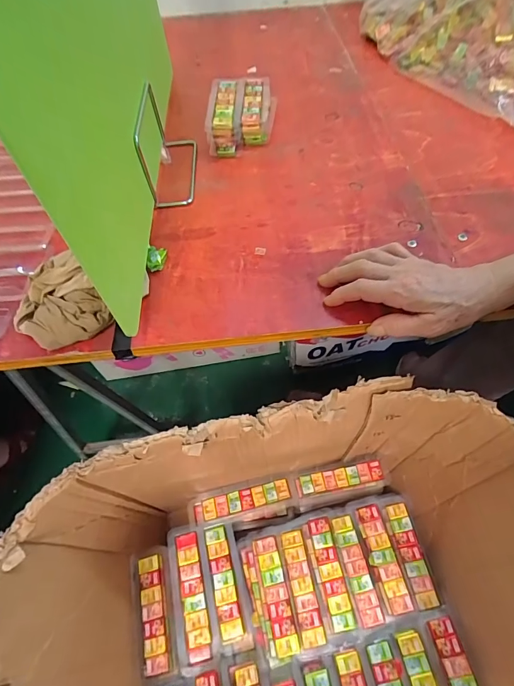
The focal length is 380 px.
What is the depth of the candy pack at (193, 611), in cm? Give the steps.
Opposite edges: (180, 529), (202, 671)
Physical size ~ 17.9 cm
Size in pixels = sqrt((202 - 180)**2 + (671 - 529)**2) = 144 px
Distance from the camera = focal length * physical size / size in pixels = 380 * 17.9 / 144 = 47.2 cm
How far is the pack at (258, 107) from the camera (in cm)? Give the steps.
Opposite edges: (261, 77), (254, 145)
Physical size ~ 9.8 cm
Size in pixels = sqrt((261 - 254)**2 + (145 - 77)**2) = 68 px
Distance from the camera = focal length * physical size / size in pixels = 380 * 9.8 / 68 = 54.8 cm
